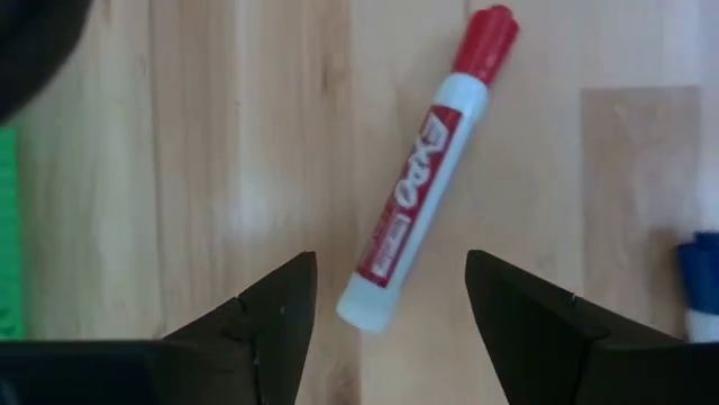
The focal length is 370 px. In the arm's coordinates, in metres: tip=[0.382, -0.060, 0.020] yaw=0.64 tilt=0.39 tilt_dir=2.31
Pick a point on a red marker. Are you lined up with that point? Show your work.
Red marker: at (371, 297)
Spot straight below the gripper: (393, 262)
Gap right in the image: about -0.008 m
Gap up in the image: about -0.013 m
Image right, in the arm's axes = (cos(yaw), sin(yaw)) = (cos(0.64), sin(0.64)) = (0.802, 0.597)
Image up, in the arm's axes = (-sin(yaw), cos(yaw)) = (-0.597, 0.802)
Move = gap right * image right + gap up * image up = -0.008 * (0.802, 0.597) + (-0.013) * (-0.597, 0.802) = (0.001, -0.015) m
Goal = tip + move = (0.382, -0.060) + (0.001, -0.015) = (0.383, -0.075) m
Length of the move = sqrt(0.001^2 + (-0.015)^2) = 0.015 m
Lined up (within 0.02 m)? 0.015 < 0.02, so yes
